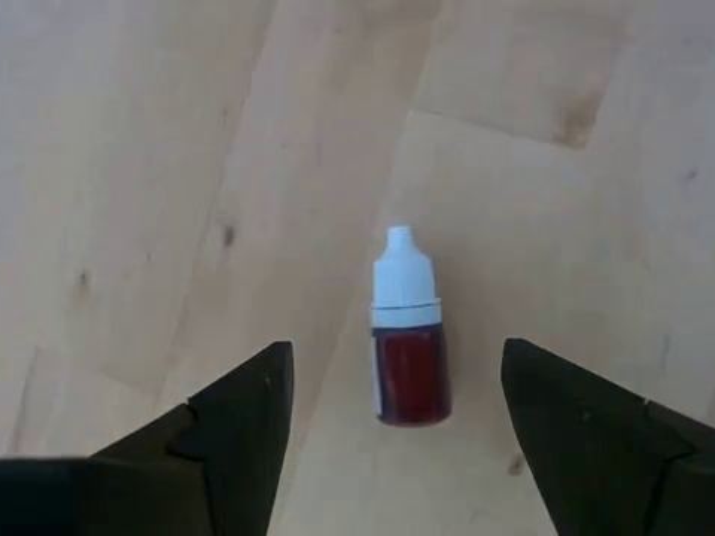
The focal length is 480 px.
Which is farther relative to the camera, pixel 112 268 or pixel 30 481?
pixel 112 268

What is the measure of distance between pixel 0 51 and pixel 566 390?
188 millimetres

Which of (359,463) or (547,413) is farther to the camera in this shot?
(359,463)

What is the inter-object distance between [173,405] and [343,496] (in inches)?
2.20

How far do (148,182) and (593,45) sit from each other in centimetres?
12.7

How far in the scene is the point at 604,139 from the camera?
12.0 cm

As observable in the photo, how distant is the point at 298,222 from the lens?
5.29 inches

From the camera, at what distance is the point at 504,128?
0.125 meters

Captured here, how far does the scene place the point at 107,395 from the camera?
14.5 centimetres

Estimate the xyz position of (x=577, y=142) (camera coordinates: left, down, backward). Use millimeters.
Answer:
(-55, -32, -122)

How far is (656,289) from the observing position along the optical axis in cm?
11.8

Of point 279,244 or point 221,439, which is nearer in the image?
point 221,439

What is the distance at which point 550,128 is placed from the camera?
123 millimetres

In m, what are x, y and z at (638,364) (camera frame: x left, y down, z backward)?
(-0.069, 0.024, -0.119)

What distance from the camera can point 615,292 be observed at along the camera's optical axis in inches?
4.71

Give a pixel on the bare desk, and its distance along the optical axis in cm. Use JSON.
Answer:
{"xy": [94, 177], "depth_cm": 14.6}

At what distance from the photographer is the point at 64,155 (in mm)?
148
